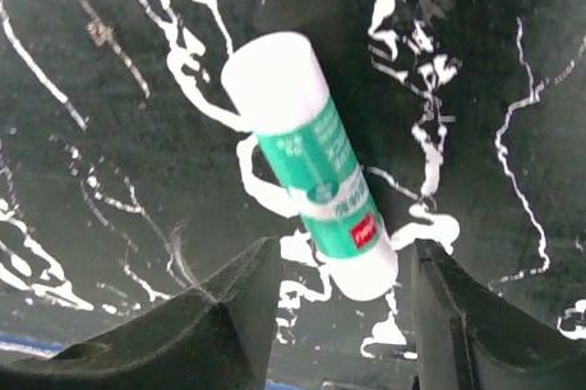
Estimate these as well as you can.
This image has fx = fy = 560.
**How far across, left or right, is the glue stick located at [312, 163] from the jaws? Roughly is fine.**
5 mm left.

